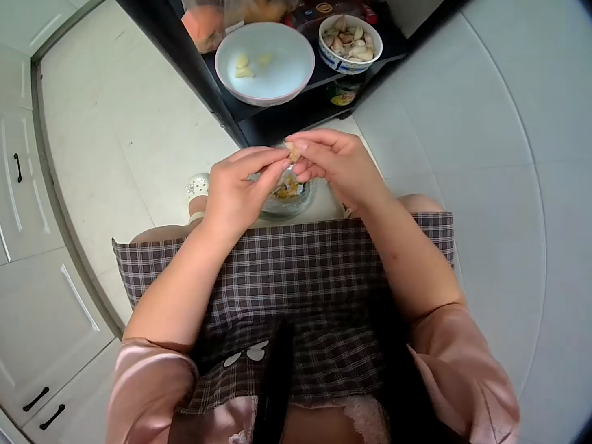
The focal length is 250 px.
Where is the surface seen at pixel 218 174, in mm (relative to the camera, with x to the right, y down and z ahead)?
(-83, -51, 256)

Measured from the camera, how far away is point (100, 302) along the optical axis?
2.420 ft

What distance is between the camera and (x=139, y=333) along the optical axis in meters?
0.260

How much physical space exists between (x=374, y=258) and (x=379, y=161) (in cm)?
51.4

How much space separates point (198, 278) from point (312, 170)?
196 millimetres

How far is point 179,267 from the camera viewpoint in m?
0.275

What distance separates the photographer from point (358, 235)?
39.0cm

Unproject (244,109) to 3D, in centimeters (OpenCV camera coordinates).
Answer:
(-7.0, -15.9, 32.0)

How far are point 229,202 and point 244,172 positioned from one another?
0.121ft

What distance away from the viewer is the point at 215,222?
10.63 inches

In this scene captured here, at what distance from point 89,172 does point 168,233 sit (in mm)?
709

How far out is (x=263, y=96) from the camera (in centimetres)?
31.8

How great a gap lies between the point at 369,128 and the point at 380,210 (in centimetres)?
55.1

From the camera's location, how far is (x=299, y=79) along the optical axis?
0.328 metres

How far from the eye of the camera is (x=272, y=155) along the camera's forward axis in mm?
278

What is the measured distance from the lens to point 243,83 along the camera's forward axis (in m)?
0.318

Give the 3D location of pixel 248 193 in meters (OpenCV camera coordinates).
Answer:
(-0.053, -0.032, 0.272)
